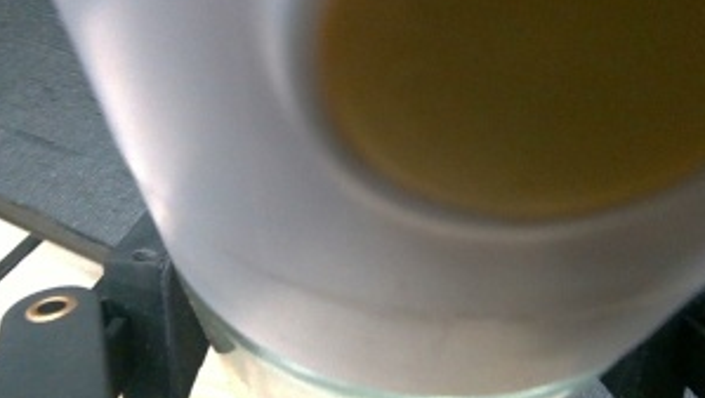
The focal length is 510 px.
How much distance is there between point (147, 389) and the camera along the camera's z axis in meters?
0.073

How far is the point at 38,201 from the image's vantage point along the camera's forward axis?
0.183 metres

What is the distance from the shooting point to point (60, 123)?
0.214m

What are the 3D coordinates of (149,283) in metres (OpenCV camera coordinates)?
(-0.028, 0.012, 0.071)

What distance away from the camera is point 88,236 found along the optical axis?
17.4cm

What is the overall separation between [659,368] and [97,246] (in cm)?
16.3

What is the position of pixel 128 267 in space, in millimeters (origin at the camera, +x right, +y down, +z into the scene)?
(-31, 9, 71)

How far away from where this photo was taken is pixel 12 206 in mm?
183

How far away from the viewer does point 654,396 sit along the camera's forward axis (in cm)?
8.0

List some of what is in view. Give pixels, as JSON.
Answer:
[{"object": "timer", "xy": [310, 180]}]

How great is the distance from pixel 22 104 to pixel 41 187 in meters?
0.060

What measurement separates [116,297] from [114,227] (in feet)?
0.383

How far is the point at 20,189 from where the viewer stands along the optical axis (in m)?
0.187

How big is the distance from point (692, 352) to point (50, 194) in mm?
196

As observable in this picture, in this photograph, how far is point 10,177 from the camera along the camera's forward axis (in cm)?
19.1
